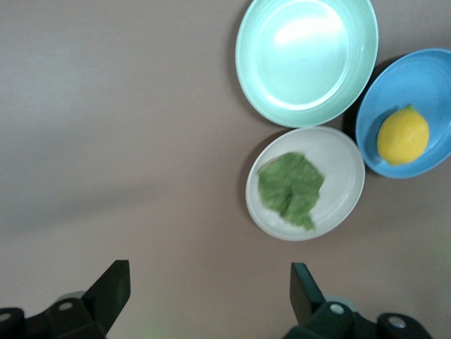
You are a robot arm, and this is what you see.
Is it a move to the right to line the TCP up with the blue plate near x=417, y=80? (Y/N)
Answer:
Y.
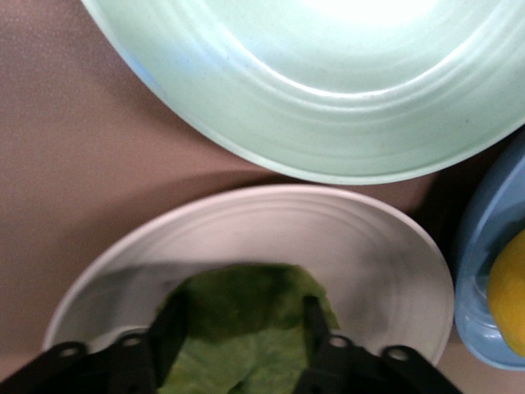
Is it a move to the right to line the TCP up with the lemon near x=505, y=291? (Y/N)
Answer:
Y.
